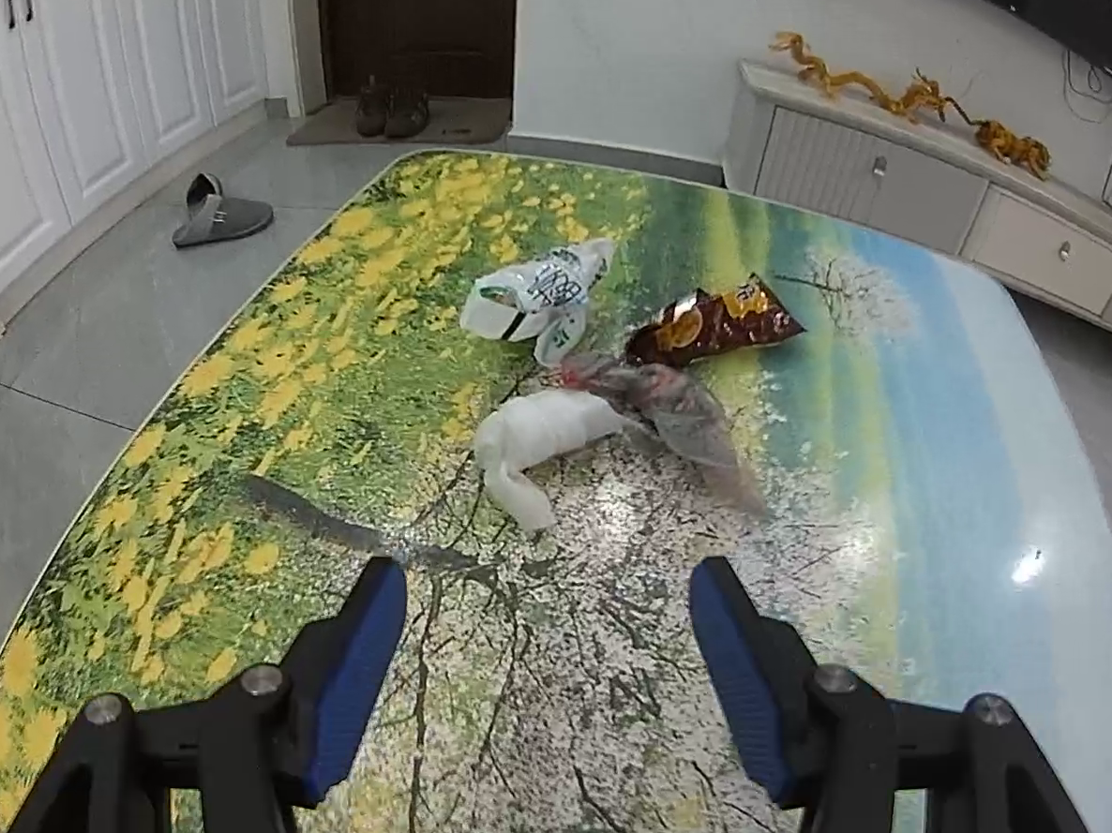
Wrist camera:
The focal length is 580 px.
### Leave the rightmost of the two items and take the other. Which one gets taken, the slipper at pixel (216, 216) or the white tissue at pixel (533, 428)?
The slipper

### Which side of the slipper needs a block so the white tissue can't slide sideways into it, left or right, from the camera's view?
Right

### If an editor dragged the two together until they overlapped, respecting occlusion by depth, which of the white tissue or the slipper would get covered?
The slipper

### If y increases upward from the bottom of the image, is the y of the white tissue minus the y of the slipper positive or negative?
Negative

